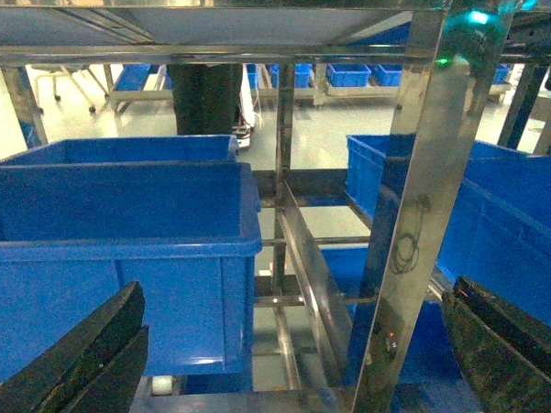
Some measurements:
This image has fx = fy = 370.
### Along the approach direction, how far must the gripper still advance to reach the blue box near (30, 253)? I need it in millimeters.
188

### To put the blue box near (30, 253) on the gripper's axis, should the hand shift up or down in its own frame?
down

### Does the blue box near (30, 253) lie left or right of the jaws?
left

